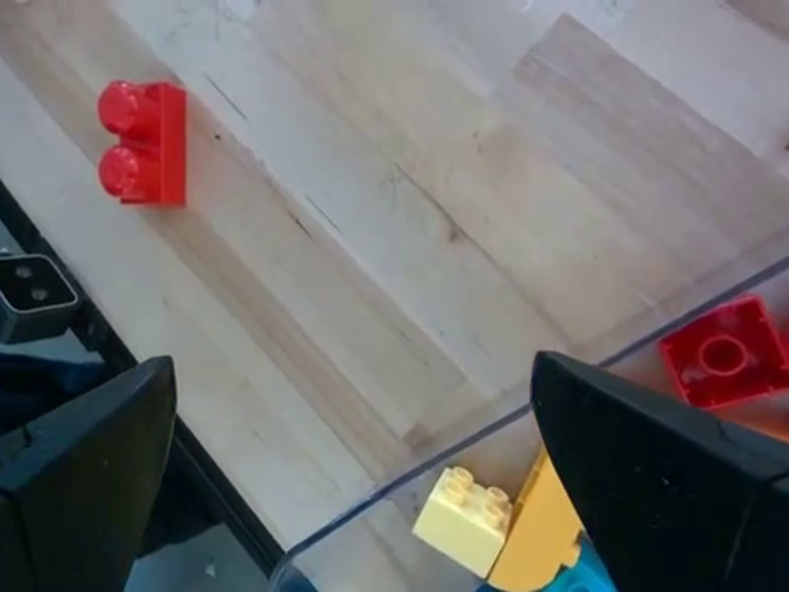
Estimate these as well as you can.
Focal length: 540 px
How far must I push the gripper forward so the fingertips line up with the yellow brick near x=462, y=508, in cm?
Roughly 7.4 centimeters

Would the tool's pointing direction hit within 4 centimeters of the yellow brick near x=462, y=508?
Nope

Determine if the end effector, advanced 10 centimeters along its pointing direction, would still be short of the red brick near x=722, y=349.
Nope

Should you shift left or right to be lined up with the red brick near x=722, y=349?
Right

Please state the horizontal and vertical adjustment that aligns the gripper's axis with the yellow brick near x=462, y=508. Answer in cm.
4.7 centimeters right, 9.9 centimeters down

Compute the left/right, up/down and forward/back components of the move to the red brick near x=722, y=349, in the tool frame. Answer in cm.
12.5 centimeters right, 2.4 centimeters down, 6.5 centimeters forward

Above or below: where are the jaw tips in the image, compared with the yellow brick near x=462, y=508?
Above

